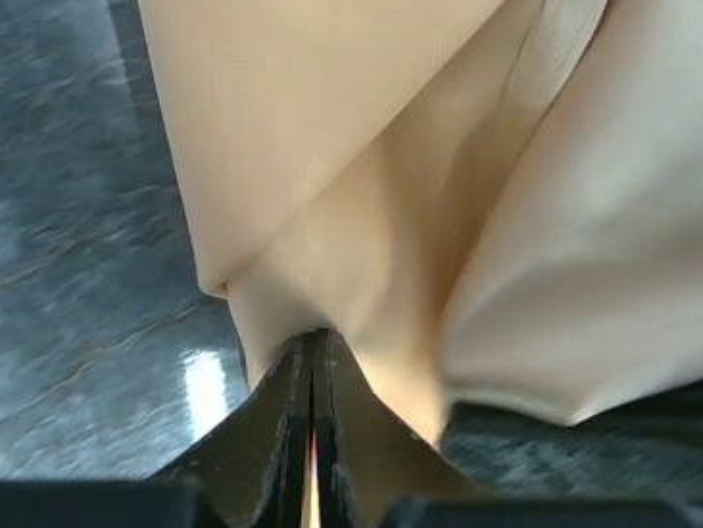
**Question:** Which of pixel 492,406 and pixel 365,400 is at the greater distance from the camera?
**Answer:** Pixel 492,406.

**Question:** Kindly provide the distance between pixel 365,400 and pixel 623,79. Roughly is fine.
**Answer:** 61mm.

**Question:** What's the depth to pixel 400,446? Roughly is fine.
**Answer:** 92mm.

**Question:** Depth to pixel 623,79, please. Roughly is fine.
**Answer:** 114mm.

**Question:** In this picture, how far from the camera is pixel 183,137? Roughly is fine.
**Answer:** 116mm.

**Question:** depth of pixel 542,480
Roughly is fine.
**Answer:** 124mm.

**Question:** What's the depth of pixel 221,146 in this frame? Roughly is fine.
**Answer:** 114mm.

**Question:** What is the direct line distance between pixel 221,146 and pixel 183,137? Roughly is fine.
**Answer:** 7mm.

